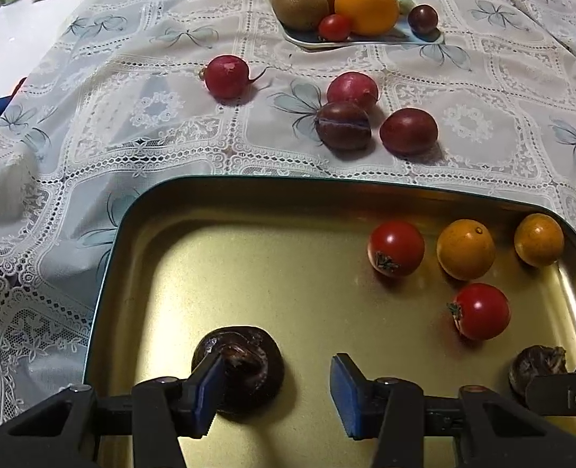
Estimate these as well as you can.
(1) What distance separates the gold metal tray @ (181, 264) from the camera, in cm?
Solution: 22.7
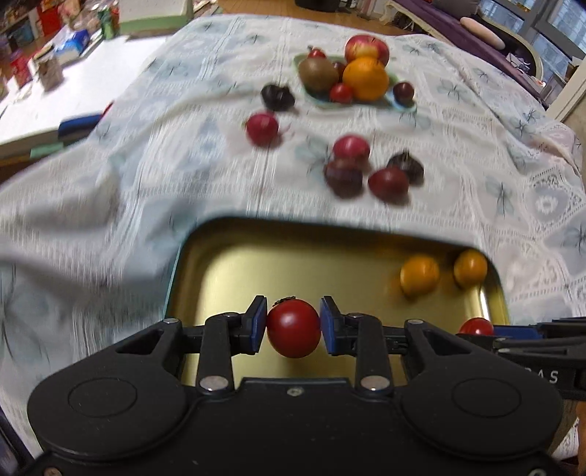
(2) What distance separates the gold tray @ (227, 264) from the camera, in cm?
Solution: 22.5
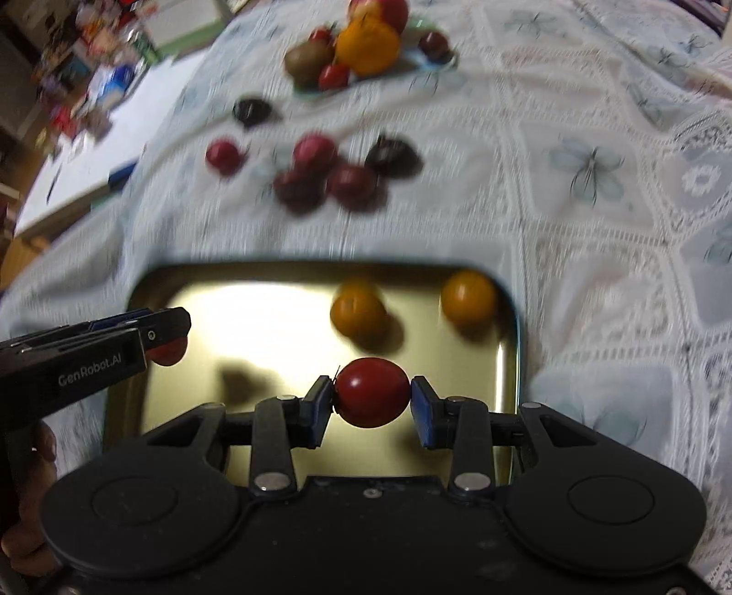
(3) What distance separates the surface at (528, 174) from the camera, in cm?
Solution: 23.4
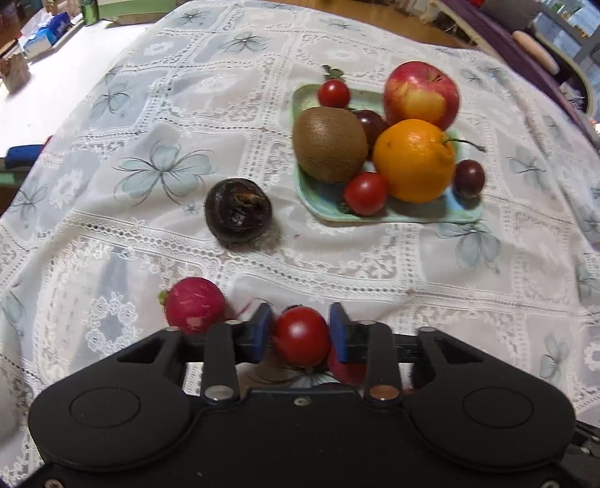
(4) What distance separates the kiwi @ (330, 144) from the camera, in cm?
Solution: 18.7
